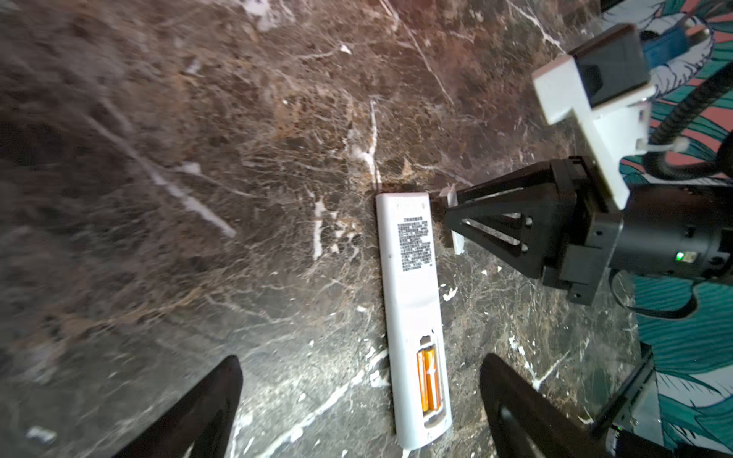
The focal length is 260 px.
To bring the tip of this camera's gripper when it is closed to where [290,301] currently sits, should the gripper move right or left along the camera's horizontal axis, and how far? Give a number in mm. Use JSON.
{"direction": "left", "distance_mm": 44}

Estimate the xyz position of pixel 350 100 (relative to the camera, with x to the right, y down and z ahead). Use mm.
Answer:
(-7, -89, 203)

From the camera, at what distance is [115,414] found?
123 mm

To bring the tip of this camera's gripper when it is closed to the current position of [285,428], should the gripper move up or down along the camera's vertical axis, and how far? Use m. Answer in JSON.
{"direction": "down", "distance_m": 0.072}

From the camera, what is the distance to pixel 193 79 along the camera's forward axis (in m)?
0.149

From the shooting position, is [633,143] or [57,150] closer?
[57,150]

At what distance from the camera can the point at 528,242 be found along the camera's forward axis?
0.187 metres

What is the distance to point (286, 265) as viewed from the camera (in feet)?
0.555

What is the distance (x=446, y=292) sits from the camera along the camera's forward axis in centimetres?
24.6

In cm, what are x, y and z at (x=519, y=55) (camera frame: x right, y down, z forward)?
(21.8, -21.0, 34.9)

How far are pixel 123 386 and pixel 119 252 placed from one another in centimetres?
6.1

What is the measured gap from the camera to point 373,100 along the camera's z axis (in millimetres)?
215

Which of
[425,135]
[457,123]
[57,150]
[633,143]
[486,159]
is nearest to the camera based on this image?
[57,150]

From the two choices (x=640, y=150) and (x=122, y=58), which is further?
(x=640, y=150)

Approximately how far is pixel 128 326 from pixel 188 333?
26mm

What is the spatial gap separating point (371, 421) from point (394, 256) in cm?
11.9

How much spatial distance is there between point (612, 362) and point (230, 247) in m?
0.634

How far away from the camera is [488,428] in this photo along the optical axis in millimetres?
265

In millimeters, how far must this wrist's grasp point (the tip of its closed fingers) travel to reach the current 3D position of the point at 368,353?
114

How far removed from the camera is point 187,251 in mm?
142

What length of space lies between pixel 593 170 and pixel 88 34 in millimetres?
313

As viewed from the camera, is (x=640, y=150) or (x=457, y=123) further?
(x=457, y=123)

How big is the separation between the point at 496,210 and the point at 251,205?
175mm

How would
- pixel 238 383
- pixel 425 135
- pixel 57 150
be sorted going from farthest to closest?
pixel 425 135, pixel 57 150, pixel 238 383

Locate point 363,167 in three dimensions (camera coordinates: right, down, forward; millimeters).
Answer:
(3, -40, 206)

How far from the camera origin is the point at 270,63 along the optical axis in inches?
6.78

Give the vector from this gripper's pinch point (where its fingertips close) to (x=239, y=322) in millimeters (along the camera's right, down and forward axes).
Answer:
(-70, 6, 59)
